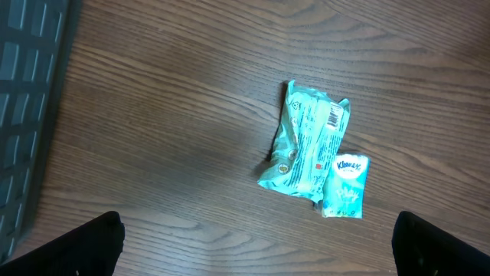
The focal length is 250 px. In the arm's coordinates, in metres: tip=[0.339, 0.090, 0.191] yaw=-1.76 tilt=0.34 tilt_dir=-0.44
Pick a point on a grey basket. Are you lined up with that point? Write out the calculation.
Grey basket: pixel (36, 38)
Spot straight below the gripper: (230, 146)
Offset right in the image ≈ -0.155 m
Offset up in the image ≈ 0.097 m
Image right, in the arm's axes = (cos(yaw), sin(yaw)) = (cos(-1.76), sin(-1.76)) = (-0.188, -0.982)
Image up, in the arm's axes = (-sin(yaw), cos(yaw)) = (0.982, -0.188)
Move = offset right × image right + offset up × image up = -0.155 × (-0.188, -0.982) + 0.097 × (0.982, -0.188) = (0.124, 0.134) m
New position = tip + move = (0.339, 0.090) + (0.124, 0.134) = (0.463, 0.224) m
Length of the move = √(0.124² + 0.134²) = 0.183 m
Lined up (within 0.02 m)? 0.183 ≥ 0.02, so no
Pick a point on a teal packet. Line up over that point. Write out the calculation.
Teal packet: pixel (314, 116)
Spot straight below the gripper: (230, 146)
Offset right in the image ≈ 0.089 m
Offset up in the image ≈ 0.037 m
Image right, in the arm's axes = (cos(yaw), sin(yaw)) = (cos(-1.76), sin(-1.76)) = (-0.188, -0.982)
Image up, in the arm's axes = (-sin(yaw), cos(yaw)) = (0.982, -0.188)
Move = offset right × image right + offset up × image up = 0.089 × (-0.188, -0.982) + 0.037 × (0.982, -0.188) = (0.020, -0.094) m
New position = tip + move = (0.339, 0.090) + (0.020, -0.094) = (0.359, -0.004) m
Length of the move = √(0.020² + (-0.094)²) = 0.096 m
Lined up already (within 0.02 m)? 0.096 ≥ 0.02, so no
